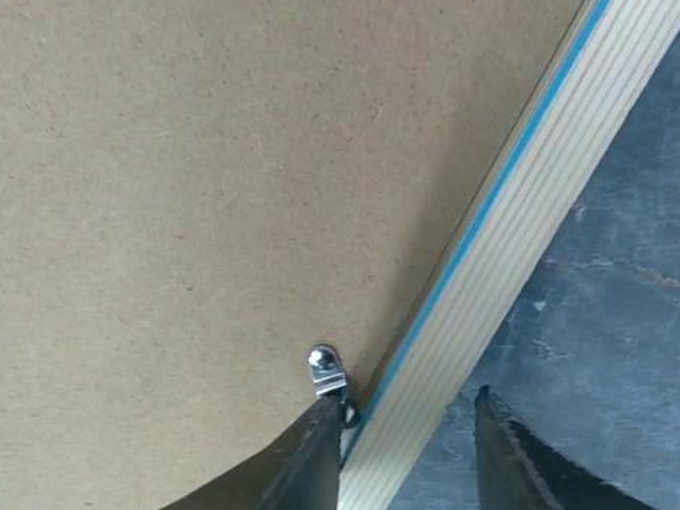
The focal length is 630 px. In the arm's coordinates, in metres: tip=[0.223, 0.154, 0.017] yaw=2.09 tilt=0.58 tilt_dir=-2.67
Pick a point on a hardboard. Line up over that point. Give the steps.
Hardboard: at (140, 181)
Where the gripper would land: (406, 404)
Error right in the image ≈ -0.058 m
Error up in the image ≈ 0.052 m
Image right, in the arm's axes = (cos(yaw), sin(yaw)) = (cos(2.09), sin(2.09)) = (-0.496, 0.868)
Image up, in the arm's axes = (-sin(yaw), cos(yaw)) = (-0.868, -0.496)
Move = error right × image right + error up × image up = -0.058 × (-0.496, 0.868) + 0.052 × (-0.868, -0.496) = (-0.016, -0.076) m
New position = tip + move = (0.223, 0.154) + (-0.016, -0.076) = (0.207, 0.078) m
Distance to move = √((-0.016)² + (-0.076)²) = 0.078 m
Already lined up (within 0.02 m)? 0.078 ≥ 0.02, so no
